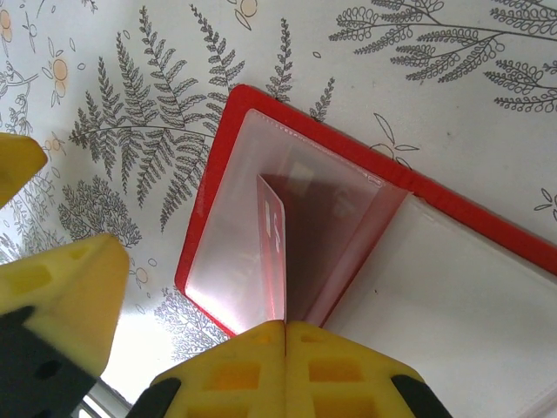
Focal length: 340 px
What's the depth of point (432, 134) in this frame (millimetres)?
about 104 millimetres
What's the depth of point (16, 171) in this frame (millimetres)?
about 167 millimetres
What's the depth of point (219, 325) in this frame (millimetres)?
about 162 millimetres
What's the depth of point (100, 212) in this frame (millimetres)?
about 195 millimetres
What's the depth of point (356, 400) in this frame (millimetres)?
about 58 millimetres
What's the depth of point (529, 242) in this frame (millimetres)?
about 95 millimetres
